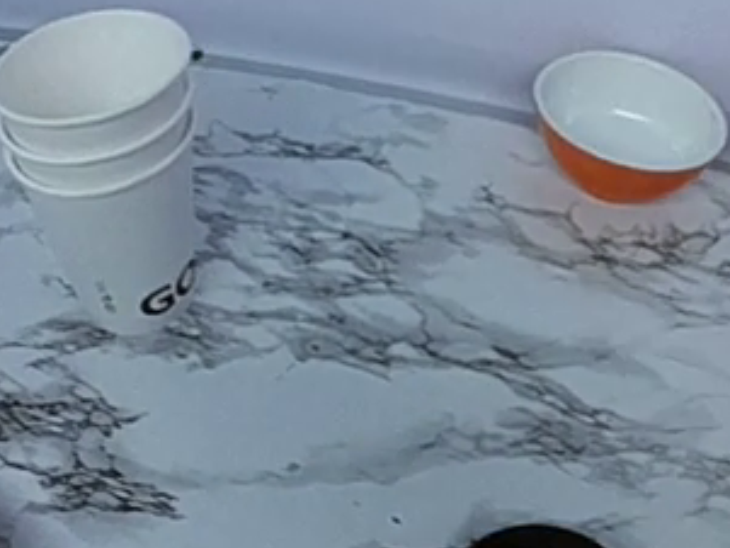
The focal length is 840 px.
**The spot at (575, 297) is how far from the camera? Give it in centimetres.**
44.3 centimetres

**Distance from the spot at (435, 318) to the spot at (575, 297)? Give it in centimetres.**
7.9 centimetres

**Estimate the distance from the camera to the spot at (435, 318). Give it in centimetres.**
43.1 centimetres

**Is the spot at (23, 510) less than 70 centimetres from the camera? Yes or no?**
Yes

